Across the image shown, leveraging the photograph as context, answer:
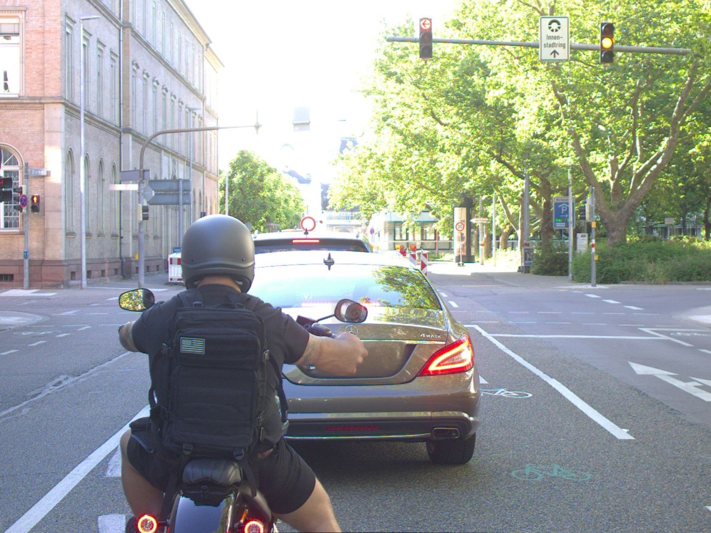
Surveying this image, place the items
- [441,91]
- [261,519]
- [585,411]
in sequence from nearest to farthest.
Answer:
[261,519] → [585,411] → [441,91]

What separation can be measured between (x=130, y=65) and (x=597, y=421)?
49.0 meters

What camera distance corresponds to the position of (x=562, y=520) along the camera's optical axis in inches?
333

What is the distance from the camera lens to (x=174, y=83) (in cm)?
7102

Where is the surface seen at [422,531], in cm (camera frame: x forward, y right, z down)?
(806, 36, 139)

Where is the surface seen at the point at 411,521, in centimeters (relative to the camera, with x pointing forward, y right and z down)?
(835, 31, 139)

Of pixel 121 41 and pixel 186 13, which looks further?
pixel 186 13

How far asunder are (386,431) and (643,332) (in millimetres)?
17967

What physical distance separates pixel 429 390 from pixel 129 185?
144 feet

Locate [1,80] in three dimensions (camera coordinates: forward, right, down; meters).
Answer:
(48.59, -11.28, -5.89)

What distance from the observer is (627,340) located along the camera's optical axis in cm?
2385

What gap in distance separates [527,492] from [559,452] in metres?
1.90

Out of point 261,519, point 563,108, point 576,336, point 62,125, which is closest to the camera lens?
point 261,519

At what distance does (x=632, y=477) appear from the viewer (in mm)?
9933

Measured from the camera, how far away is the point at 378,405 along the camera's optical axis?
9.07 meters

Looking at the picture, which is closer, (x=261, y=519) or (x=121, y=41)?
(x=261, y=519)

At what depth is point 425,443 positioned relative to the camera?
30.9ft

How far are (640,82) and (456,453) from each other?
41869 mm

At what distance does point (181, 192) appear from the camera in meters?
64.8

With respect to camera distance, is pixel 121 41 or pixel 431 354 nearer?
pixel 431 354

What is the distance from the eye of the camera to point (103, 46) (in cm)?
5387

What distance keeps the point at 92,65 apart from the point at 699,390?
38.6 meters

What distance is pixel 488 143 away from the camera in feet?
235
